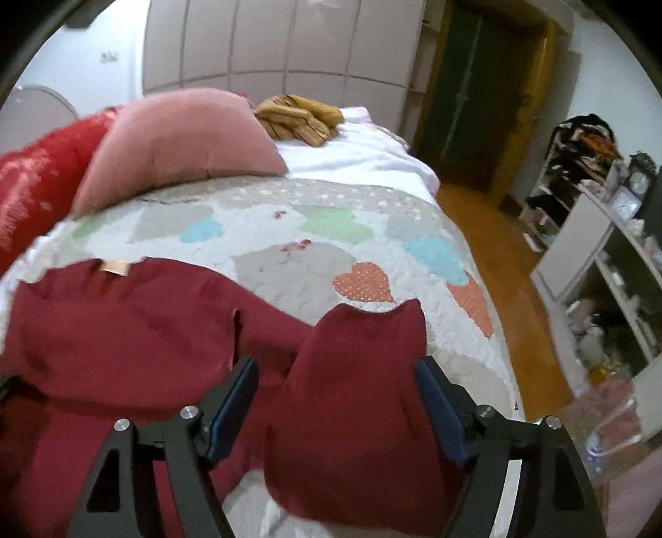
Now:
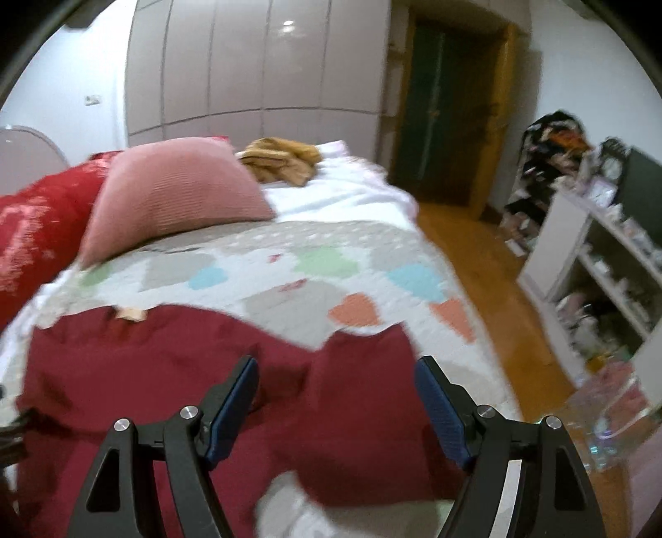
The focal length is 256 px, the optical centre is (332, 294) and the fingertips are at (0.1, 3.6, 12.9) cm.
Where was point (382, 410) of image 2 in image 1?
[387, 403]
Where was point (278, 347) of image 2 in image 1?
[270, 316]
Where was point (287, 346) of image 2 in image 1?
[280, 315]
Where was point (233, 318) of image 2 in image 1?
[223, 277]
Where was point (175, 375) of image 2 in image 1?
[152, 338]
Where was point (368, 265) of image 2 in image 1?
[383, 232]
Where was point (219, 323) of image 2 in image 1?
[207, 283]
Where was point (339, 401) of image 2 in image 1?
[336, 387]
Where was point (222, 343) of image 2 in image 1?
[208, 305]
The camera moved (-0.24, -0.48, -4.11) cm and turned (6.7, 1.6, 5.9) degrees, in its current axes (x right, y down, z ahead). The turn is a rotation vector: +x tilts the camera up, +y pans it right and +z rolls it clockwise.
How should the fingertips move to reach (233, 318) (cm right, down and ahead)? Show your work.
Match in image 1: (223, 277)
Lens distortion: too large to triangulate
Depth ≈ 26.3 cm
Right of the camera ≈ -10.7 cm
Down from the camera ≈ 2.6 cm
From the fingertips = (right, down, depth) − fingertips = (-10.7, 2.6, 26.3) − (0.1, 3.6, 12.9) = (-10.8, -1.0, 13.4) cm
Between the fingers? no
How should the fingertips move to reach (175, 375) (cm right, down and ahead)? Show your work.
Match in image 1: (152, 338)
Lens distortion: too large to triangulate
Depth ≈ 21.0 cm
Right of the camera ≈ -15.5 cm
Down from the camera ≈ 8.1 cm
From the fingertips = (right, down, depth) − fingertips = (-15.5, 8.1, 21.0) − (0.1, 3.6, 12.9) = (-15.6, 4.5, 8.1) cm
Between the fingers? no
